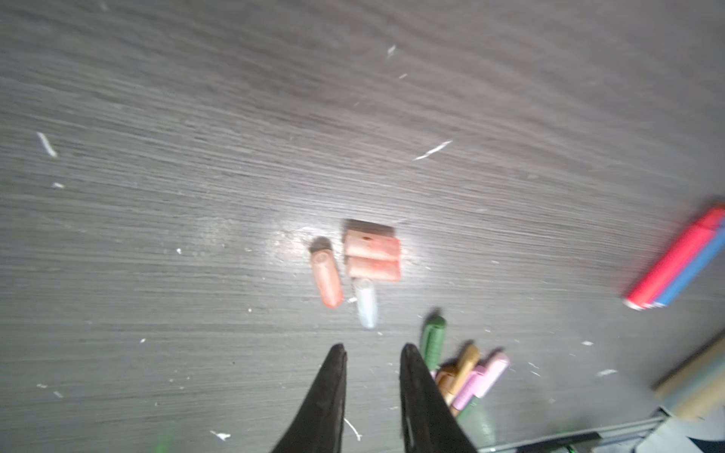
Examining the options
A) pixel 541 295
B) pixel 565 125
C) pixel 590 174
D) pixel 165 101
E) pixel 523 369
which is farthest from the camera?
pixel 523 369

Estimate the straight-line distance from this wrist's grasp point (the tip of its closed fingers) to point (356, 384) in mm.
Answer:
179

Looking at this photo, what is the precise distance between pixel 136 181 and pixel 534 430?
574 mm

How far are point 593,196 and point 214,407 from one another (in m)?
0.354

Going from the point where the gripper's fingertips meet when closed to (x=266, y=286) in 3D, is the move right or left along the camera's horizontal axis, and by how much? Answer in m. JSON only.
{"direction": "left", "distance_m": 0.071}

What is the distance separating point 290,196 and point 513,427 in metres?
0.459

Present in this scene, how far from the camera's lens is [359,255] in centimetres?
16.3

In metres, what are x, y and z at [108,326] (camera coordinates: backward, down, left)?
(-0.158, 0.064, 0.164)

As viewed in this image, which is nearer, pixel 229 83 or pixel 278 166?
pixel 229 83

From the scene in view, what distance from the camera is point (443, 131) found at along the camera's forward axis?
0.504 feet

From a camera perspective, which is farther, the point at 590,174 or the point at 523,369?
the point at 523,369

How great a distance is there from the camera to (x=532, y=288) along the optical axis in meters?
0.241

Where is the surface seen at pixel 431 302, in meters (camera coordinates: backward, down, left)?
(-0.217, 0.069, -0.051)

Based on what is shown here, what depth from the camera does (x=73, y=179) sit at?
12.1cm

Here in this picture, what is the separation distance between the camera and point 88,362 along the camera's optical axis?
165 millimetres

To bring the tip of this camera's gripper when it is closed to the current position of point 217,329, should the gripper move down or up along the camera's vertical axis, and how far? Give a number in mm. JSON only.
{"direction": "down", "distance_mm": 24}

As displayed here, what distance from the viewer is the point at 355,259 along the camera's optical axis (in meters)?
0.167

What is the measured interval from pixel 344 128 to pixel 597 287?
0.308 m

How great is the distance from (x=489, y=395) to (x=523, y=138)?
0.298 metres

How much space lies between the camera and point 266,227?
15.4 cm

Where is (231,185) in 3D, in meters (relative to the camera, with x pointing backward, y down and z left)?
(-0.139, -0.016, 0.077)

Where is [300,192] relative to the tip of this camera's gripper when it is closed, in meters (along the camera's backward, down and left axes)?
(-0.055, -0.064, 0.041)

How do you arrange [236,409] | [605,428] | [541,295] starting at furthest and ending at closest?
[605,428] → [541,295] → [236,409]

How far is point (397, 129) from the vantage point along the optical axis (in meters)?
0.147

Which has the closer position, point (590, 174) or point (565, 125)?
point (565, 125)

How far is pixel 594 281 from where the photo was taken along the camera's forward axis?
0.856 ft

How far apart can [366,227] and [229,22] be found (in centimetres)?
12.0
